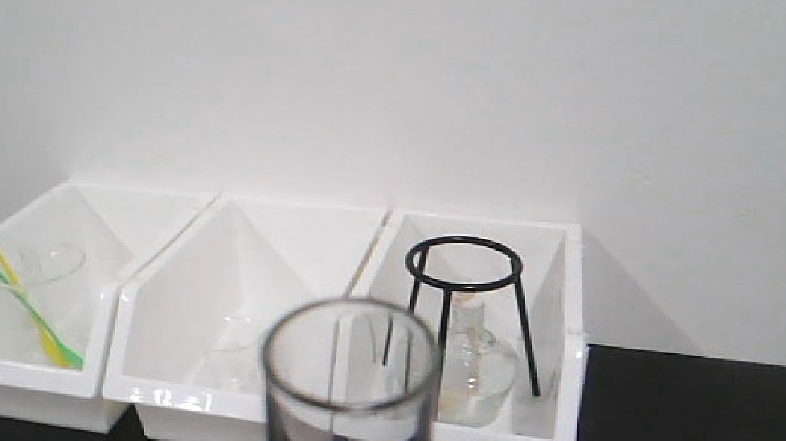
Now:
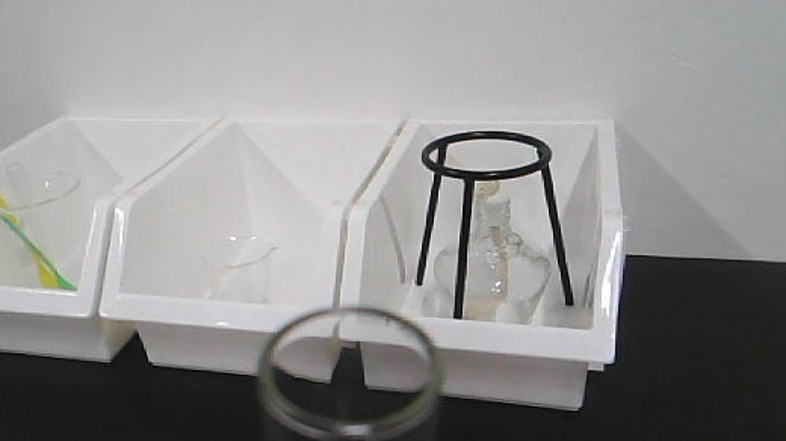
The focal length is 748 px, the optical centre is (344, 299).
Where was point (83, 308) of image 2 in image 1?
[87, 389]
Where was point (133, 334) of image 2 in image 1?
[130, 407]
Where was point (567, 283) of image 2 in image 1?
[534, 377]
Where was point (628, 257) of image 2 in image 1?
[590, 346]
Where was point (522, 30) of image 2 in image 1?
[502, 141]
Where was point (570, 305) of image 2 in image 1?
[537, 396]
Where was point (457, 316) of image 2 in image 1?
hidden
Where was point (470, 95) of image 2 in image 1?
[453, 193]
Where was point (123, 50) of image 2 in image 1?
[130, 128]
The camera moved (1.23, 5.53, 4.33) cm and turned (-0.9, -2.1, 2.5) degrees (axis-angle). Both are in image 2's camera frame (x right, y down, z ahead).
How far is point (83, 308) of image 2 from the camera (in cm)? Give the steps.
Same point in image 1: (87, 389)
Lens distortion: small
Corrected for the turn = (87, 389) rotated by (0.9, 2.1, -2.5) degrees = (122, 386)
Disparity in y = 386 - 308 = 78 px
Pixels from centre = 386 - 299 = 87 px
Depth = (focal length * move down - pixels from centre * move ahead) / disparity = (748 * 5.53 - 87 * 4.33) / 78 = (4136.44 - 376.71) / 78 = 3759.73 / 78 = 48.2 cm
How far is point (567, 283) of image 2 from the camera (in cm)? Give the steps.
Same point in image 1: (534, 377)
Lens distortion: small
Corrected for the turn = (534, 377) rotated by (0.9, 2.1, -2.5) degrees = (566, 357)
Disparity in y = 357 - 283 = 74 px
Pixels from centre = 357 - 299 = 58 px
Depth = (focal length * move down - pixels from centre * move ahead) / disparity = (748 * 5.53 - 58 * 4.33) / 74 = (4136.44 - 251.14) / 74 = 3885.3 / 74 = 52.5 cm
